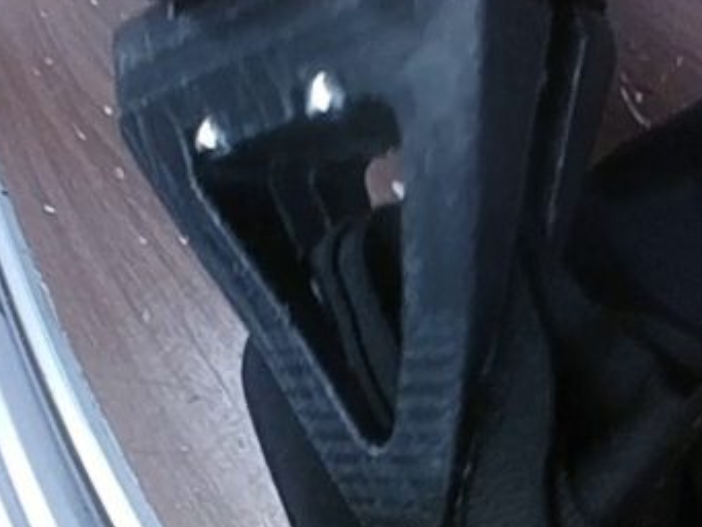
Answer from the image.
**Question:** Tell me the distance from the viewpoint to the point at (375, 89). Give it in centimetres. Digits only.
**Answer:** 8

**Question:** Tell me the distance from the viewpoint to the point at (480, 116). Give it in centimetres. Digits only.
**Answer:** 7

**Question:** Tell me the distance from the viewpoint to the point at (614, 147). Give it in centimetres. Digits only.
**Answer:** 15

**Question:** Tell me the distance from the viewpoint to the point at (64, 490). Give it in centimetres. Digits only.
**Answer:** 19

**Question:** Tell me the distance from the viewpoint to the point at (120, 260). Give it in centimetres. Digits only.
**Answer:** 20

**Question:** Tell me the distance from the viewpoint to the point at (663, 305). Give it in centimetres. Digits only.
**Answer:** 13

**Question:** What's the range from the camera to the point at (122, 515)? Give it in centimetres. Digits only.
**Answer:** 18

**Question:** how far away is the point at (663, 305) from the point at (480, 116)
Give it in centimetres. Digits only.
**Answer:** 7

